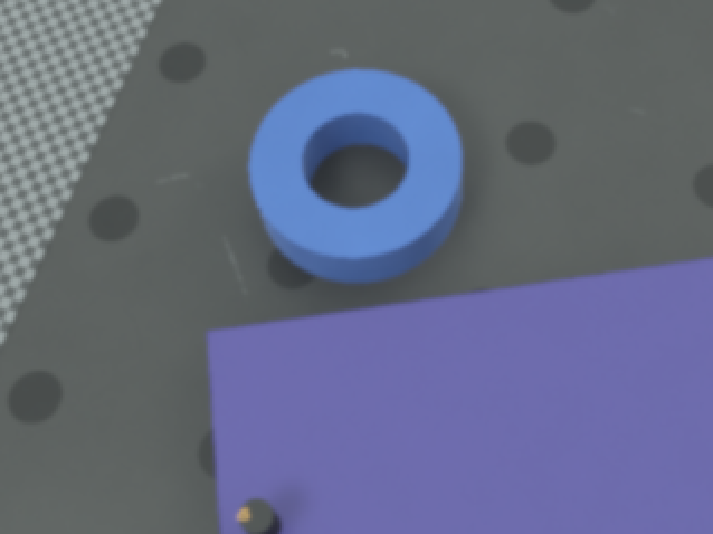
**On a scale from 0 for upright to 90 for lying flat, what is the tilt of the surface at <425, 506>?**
90°

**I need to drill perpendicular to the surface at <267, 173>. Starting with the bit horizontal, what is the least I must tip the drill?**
90°

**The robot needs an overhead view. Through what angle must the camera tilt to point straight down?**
23°

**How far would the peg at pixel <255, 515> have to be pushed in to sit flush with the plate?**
1.5 cm

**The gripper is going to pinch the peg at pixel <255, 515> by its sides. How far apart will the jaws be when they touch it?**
0.9 cm

